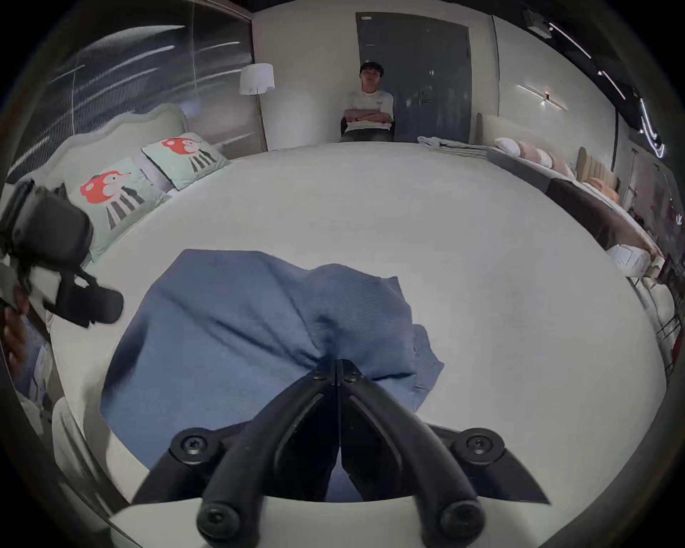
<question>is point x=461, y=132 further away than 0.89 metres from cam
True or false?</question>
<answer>true</answer>
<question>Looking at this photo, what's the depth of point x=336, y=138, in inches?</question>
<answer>87.1 inches</answer>
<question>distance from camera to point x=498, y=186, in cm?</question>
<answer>39.9 centimetres</answer>
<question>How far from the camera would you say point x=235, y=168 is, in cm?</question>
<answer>79.2 centimetres</answer>
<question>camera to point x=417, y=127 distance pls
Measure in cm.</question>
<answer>204.0 centimetres</answer>
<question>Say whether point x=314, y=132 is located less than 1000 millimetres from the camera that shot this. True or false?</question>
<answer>false</answer>
